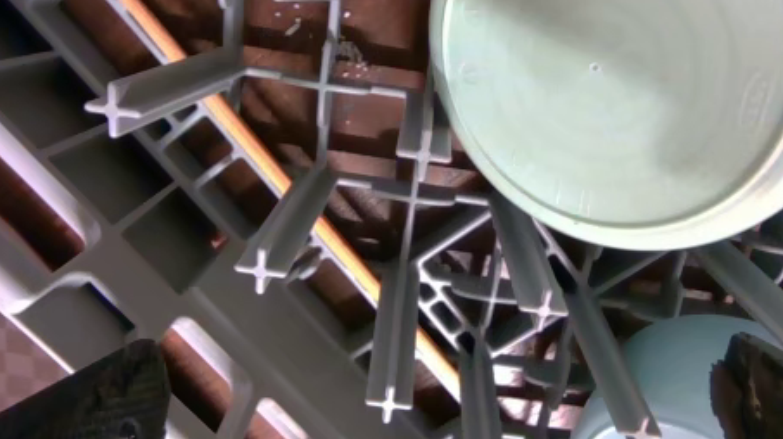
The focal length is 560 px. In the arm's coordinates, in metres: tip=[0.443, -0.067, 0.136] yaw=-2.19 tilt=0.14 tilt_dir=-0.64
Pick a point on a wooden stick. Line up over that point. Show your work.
Wooden stick: pixel (431, 356)
Where the gripper would land: (433, 177)
Gap right in the image ≈ -0.001 m
Gap up in the image ≈ -0.080 m
Image right, in the arm's axes = (cos(yaw), sin(yaw)) = (cos(-2.19), sin(-2.19)) = (-0.580, -0.814)
Image up, in the arm's axes = (-sin(yaw), cos(yaw)) = (0.814, -0.580)
Move = gap right * image right + gap up * image up = -0.001 * (-0.580, -0.814) + (-0.080) * (0.814, -0.580) = (-0.065, 0.047) m
Target = tip + move = (0.443, -0.067) + (-0.065, 0.047) = (0.378, -0.020) m
Length of the move = sqrt((-0.065)^2 + 0.047^2) = 0.080 m
Already lined up (within 0.02 m)? 0.080 >= 0.02, so no
